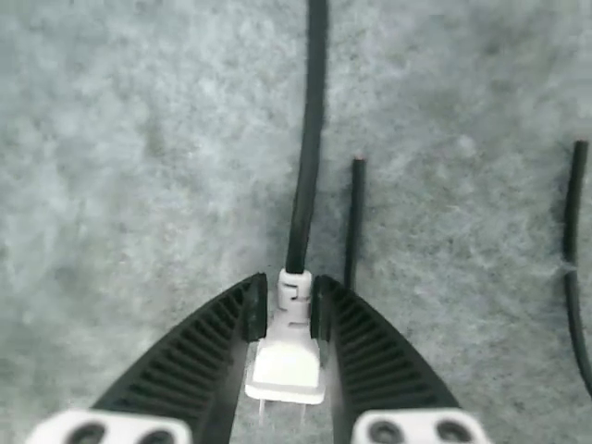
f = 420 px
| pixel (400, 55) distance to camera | 12.2 centimetres |
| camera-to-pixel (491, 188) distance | 13.0 centimetres |
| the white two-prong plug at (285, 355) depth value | 12.5 centimetres |
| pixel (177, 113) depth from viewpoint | 12.2 centimetres |
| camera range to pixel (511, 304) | 13.8 centimetres |
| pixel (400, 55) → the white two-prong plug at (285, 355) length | 9.4 centimetres |
